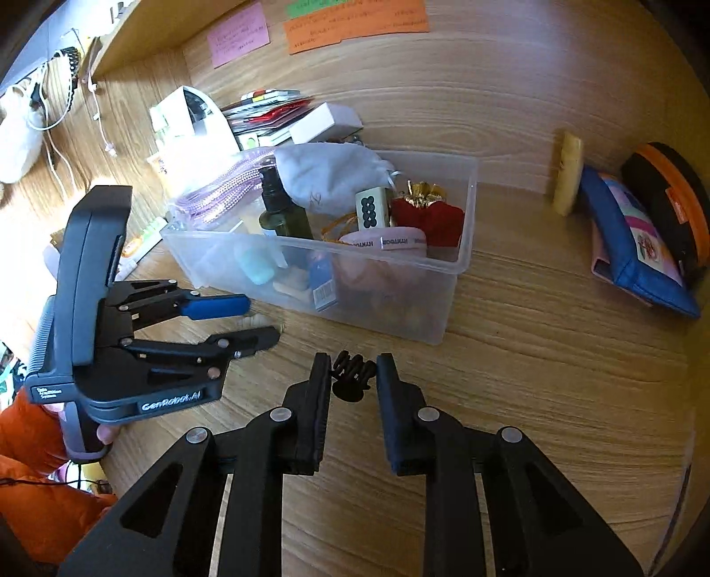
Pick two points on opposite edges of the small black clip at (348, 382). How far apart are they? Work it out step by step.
Real size ≈ 2.3 cm
Edge pixels: (340, 399), (361, 355)
Size in pixels = √((361 − 340)² + (399 − 355)²) = 49 px
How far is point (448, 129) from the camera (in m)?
0.29
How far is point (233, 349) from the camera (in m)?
0.16
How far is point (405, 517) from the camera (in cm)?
10.3
